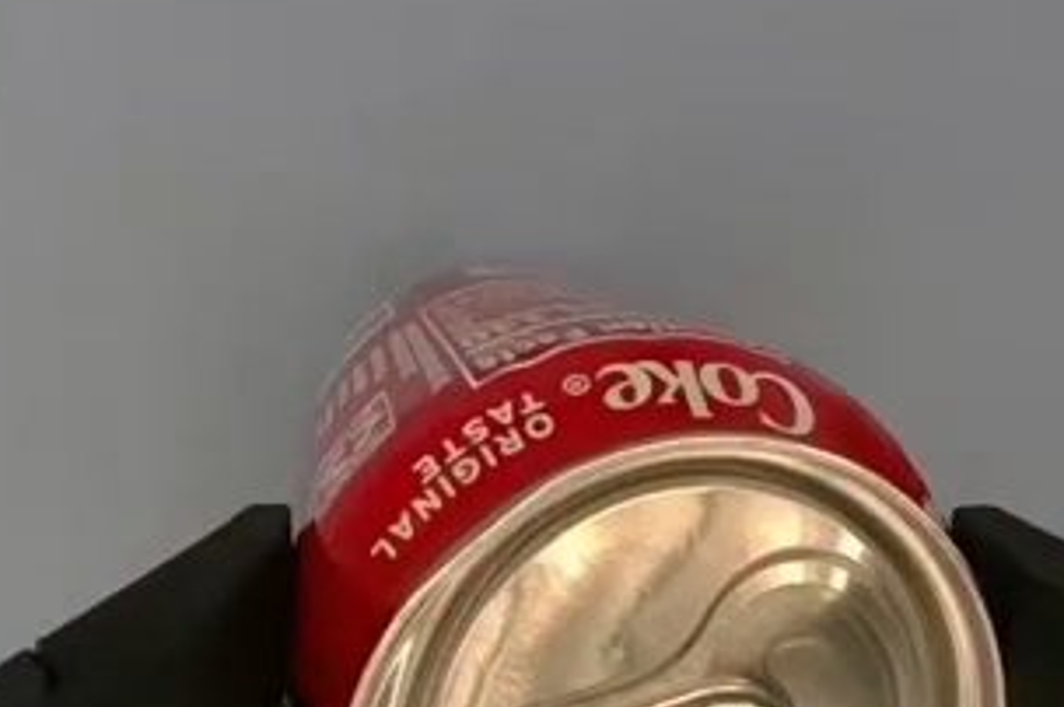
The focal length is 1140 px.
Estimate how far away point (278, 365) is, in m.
0.209
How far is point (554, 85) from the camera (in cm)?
21.1
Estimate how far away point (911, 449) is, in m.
0.241
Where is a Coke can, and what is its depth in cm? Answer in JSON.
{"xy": [645, 670], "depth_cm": 8.5}
